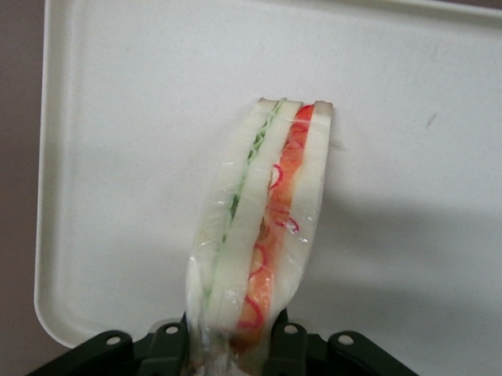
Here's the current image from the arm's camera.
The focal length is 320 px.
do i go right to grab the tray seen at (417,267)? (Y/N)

Y

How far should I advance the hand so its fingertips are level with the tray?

The tray is 4.4 centimetres ahead.

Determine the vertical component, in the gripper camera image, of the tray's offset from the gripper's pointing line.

That's 0.3 centimetres up, gripper frame.

